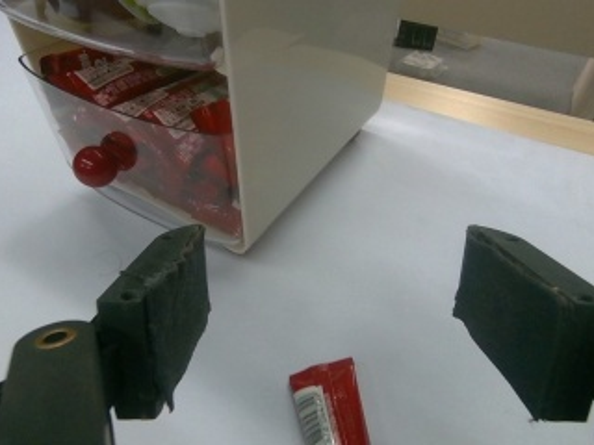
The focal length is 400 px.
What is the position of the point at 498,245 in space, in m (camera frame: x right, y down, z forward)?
(0.043, 0.005, 0.087)

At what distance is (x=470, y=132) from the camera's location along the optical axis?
11.65 inches

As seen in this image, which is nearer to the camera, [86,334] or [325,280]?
[86,334]

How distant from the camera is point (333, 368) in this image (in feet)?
0.52

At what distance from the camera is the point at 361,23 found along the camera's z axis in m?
0.20

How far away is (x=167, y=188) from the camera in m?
0.18

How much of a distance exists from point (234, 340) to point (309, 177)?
9.4cm

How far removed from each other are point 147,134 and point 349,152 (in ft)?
0.48

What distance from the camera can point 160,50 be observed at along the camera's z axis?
0.13m

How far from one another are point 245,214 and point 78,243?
0.340 feet

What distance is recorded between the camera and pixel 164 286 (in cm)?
7.4

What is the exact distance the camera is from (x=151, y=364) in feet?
0.23

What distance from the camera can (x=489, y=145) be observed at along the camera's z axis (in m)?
0.28

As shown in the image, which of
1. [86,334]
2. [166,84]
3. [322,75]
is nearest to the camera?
[86,334]

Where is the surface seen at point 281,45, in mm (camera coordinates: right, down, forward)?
(-6, -63, 144)

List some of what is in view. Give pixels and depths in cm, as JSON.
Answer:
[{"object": "red knob", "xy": [97, 167], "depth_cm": 16.5}, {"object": "cabinet", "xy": [303, 84], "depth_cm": 17.0}]

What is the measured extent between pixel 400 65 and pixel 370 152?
5.925 feet

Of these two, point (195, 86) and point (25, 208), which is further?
point (25, 208)
